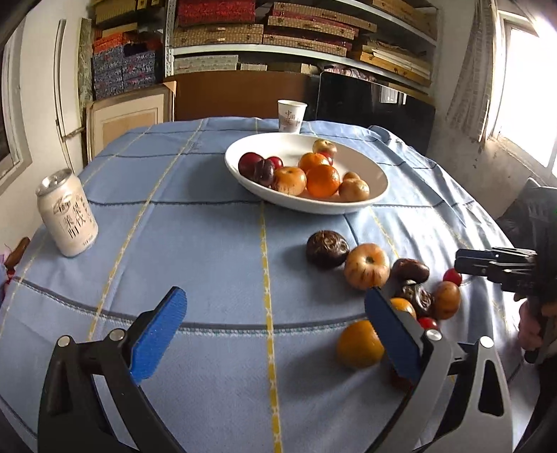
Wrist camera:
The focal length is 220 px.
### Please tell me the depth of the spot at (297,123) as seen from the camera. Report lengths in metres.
0.498 m or so.

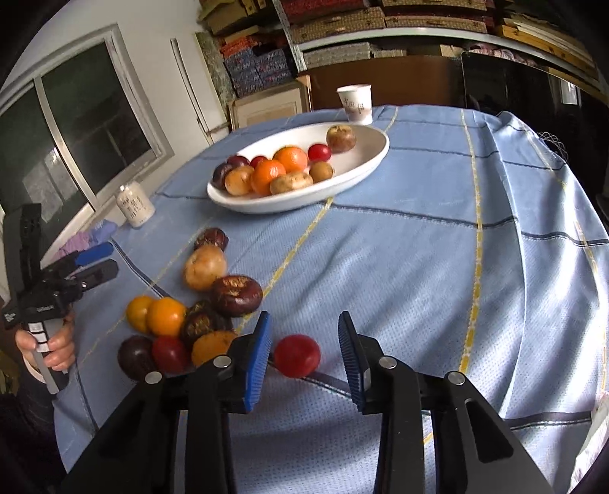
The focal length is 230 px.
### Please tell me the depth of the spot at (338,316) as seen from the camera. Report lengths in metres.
0.158 m or so.

